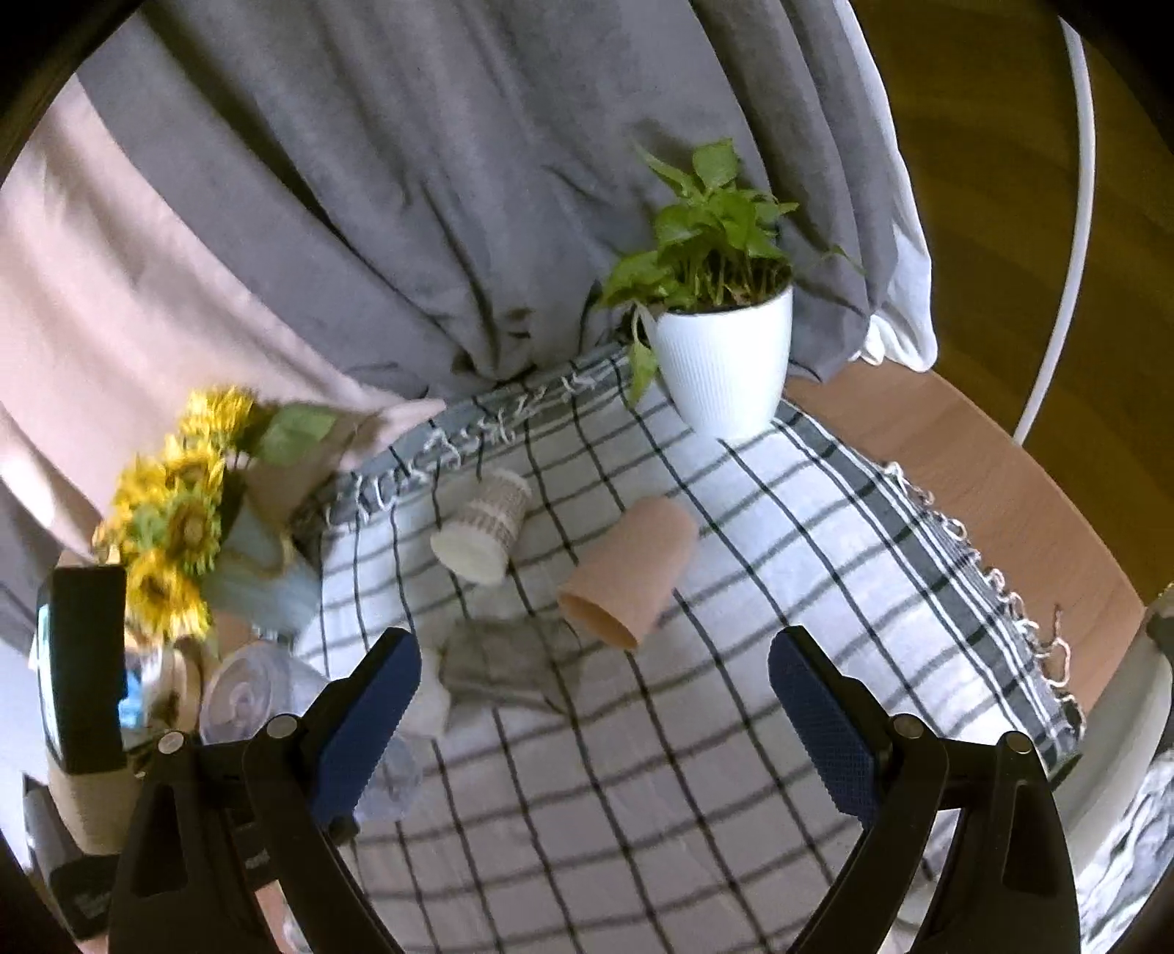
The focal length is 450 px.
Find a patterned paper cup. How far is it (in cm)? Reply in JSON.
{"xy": [485, 533], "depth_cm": 37.1}
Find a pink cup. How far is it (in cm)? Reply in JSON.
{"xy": [632, 580], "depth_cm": 30.3}
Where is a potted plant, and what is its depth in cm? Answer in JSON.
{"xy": [720, 368], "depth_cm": 35.3}
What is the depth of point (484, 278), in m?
0.41
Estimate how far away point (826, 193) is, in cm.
28.8
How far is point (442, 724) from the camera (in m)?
0.31
